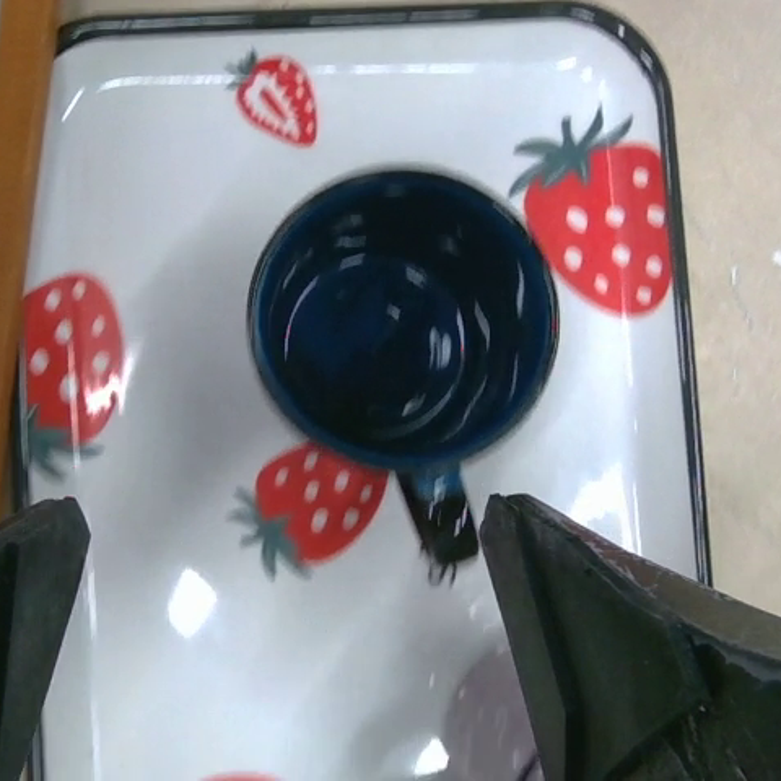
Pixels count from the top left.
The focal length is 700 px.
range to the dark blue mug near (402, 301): 26 cm
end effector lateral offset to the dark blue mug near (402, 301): Right by 4 cm
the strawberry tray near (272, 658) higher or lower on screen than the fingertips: Lower
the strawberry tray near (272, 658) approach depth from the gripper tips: 3 cm
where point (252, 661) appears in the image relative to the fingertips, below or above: Below
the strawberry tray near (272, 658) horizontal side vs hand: Left
